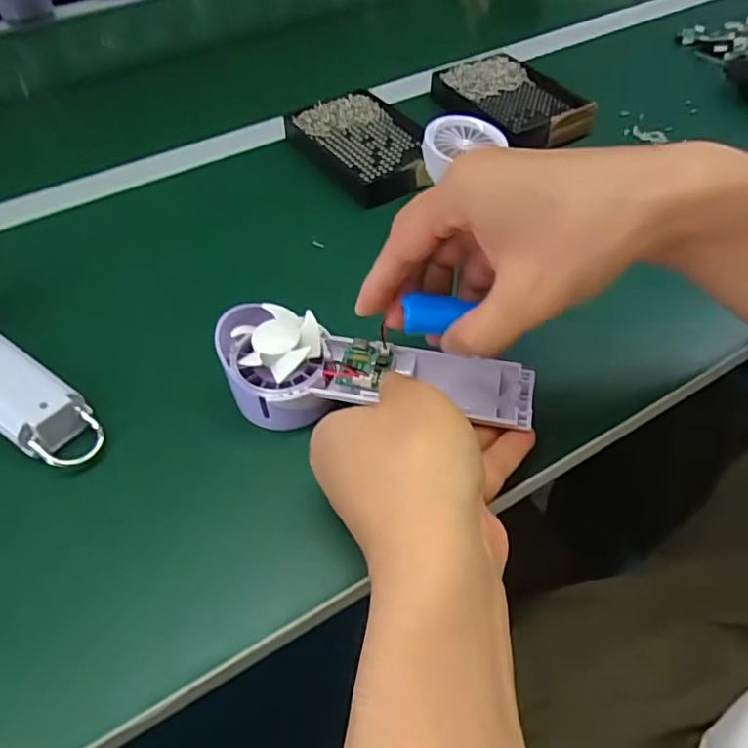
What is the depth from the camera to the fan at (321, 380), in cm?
32.4
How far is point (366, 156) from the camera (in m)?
0.49
